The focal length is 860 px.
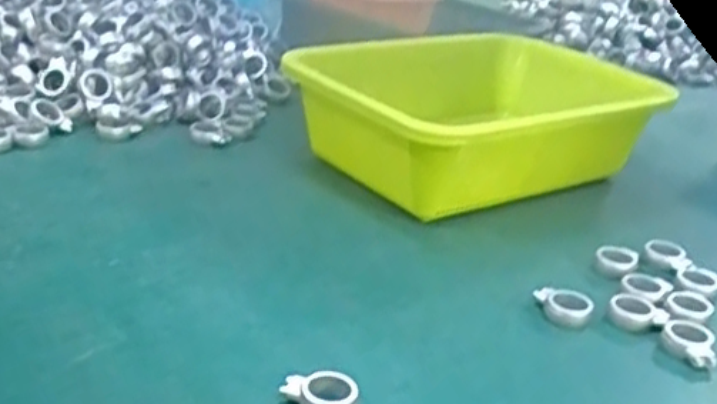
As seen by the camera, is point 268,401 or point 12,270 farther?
point 12,270

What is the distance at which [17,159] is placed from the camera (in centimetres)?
60.6

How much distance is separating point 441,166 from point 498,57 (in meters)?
0.235

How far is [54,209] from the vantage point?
538mm

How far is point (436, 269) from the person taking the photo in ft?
1.730

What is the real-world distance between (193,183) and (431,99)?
0.235m

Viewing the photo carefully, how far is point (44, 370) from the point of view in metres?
0.389

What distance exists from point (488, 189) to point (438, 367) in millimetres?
194

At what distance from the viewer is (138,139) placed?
2.186 feet

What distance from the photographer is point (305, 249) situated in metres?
0.528

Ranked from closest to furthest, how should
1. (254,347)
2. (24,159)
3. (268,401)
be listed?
(268,401) < (254,347) < (24,159)

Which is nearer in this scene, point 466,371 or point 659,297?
point 466,371

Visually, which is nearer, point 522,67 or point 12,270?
point 12,270

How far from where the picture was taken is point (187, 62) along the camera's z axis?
76.8 centimetres

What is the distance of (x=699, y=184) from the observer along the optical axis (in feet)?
2.310

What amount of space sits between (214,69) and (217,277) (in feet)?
1.115

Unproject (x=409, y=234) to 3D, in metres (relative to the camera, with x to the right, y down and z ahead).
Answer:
(0.034, 0.022, 0.569)

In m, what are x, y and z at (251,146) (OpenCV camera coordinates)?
(-0.084, -0.044, 0.675)

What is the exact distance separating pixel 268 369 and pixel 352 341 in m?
0.055

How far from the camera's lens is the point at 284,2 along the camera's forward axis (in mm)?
903

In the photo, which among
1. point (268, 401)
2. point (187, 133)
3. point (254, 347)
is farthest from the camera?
point (187, 133)

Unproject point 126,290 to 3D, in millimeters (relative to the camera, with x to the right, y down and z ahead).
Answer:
(-125, 48, 460)

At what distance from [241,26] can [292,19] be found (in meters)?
0.066
